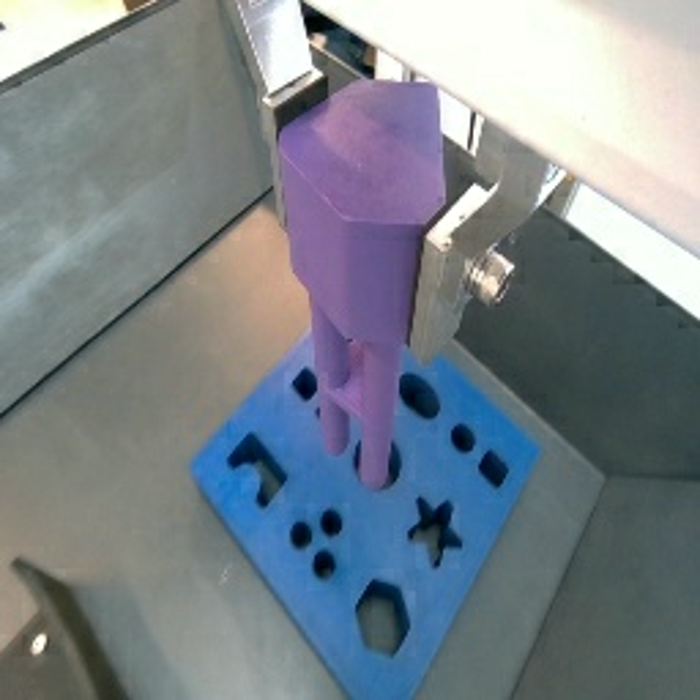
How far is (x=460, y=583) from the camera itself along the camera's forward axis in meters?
0.339

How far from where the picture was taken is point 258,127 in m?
0.585

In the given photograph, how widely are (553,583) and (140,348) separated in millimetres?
463

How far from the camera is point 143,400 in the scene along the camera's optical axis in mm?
456

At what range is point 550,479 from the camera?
42.9 centimetres

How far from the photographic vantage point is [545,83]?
6.5cm

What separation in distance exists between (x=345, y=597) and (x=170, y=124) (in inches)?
17.97

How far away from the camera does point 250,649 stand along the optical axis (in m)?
0.360

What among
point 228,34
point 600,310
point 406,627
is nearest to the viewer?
point 406,627

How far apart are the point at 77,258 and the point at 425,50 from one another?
50.4 centimetres

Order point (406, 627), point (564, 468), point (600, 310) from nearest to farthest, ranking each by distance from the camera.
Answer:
point (406, 627) < point (600, 310) < point (564, 468)

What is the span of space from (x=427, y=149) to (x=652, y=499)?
389mm

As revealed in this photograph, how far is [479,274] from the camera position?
0.348 feet

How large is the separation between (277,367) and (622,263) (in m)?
0.305

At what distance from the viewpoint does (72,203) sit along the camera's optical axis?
0.471 m

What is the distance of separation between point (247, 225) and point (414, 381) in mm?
285

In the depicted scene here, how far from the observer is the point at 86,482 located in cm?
41.6

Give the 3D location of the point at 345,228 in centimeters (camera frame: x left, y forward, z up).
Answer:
(-0.1, 11.5, 2.5)

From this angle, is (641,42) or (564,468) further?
(564,468)

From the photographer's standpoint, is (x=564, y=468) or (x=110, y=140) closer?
(x=564, y=468)

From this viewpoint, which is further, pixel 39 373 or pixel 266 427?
pixel 39 373

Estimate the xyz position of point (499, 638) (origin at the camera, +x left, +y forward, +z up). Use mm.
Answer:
(-136, 367, -188)

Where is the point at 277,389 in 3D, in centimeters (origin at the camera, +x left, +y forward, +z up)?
(6.2, 40.9, -2.9)
